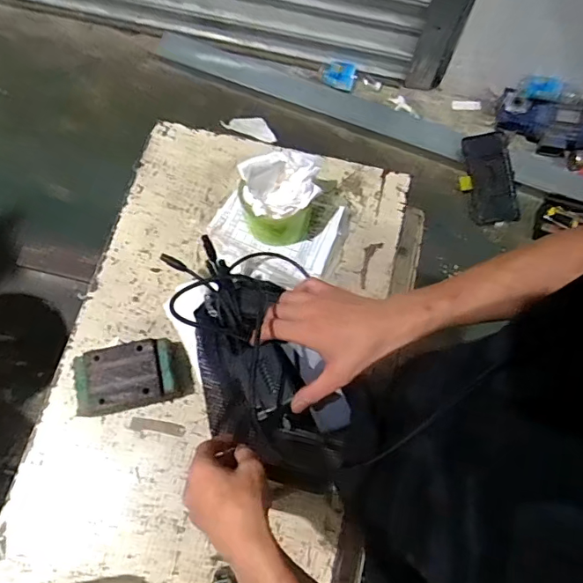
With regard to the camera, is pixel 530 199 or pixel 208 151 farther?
pixel 530 199

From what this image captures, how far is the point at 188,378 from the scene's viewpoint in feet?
2.013

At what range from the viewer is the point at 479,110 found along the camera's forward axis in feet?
5.686

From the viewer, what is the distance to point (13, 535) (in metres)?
0.557

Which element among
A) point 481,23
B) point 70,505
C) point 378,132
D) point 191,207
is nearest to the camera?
point 70,505

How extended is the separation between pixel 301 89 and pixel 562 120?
85.5 centimetres

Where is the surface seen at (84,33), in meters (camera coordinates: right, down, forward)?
(-0.813, -1.017, 1.939)

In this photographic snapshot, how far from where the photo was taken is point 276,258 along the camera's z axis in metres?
0.649

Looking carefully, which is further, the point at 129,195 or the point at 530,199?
the point at 530,199

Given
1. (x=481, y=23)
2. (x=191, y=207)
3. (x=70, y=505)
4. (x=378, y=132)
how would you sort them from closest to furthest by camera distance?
(x=70, y=505)
(x=191, y=207)
(x=481, y=23)
(x=378, y=132)

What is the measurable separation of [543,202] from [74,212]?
1.562m

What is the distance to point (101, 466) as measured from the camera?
0.576 meters

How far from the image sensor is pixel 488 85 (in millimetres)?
1676

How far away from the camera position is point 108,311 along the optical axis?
0.632 meters

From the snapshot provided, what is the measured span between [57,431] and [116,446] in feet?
0.245

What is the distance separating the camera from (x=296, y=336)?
481 mm

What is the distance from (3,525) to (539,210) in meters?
1.612

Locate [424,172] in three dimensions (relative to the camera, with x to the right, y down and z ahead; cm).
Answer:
(44.9, -40.2, 165.9)

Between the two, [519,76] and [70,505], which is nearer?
[70,505]

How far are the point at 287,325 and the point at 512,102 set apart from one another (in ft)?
5.026

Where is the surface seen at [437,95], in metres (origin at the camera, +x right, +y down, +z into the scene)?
(0.519, -0.698, 1.755)

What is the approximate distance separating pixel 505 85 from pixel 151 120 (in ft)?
4.117

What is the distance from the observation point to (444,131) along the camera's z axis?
66.13 inches
